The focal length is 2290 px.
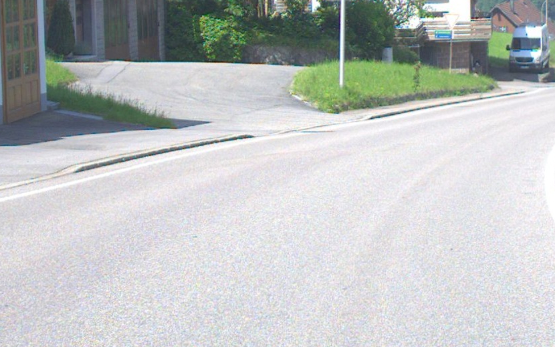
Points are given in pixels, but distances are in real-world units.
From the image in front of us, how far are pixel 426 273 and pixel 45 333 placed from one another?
15.2ft

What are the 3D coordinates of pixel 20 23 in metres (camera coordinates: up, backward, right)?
(3.14, -48.17, -5.41)

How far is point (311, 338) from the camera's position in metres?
13.2

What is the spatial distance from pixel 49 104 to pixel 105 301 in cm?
3526

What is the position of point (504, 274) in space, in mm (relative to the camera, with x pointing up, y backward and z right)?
(-761, -17338, 1716)

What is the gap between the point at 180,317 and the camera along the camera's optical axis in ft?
46.7

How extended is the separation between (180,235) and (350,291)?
536cm

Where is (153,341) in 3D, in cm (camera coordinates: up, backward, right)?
(-95, -1301, -70)

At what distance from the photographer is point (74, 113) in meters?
51.6

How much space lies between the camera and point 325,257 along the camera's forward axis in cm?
1865

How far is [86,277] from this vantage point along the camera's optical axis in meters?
16.8

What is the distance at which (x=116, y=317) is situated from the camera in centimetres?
1416

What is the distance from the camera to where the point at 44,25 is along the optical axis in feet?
164

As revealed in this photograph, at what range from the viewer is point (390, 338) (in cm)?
1324

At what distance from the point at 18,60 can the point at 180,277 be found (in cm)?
3162

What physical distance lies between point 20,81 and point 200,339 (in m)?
35.6

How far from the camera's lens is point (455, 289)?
1619 cm

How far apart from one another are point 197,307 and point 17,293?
1.47 meters
